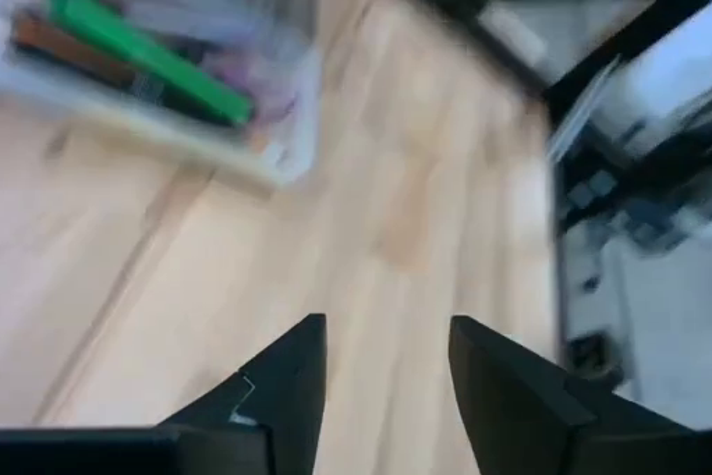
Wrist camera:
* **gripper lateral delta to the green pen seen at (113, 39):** left 15.3 centimeters
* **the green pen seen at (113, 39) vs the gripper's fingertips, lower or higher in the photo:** higher
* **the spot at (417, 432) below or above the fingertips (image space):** below
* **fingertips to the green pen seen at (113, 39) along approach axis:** 20.2 centimeters
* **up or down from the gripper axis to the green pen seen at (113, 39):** up
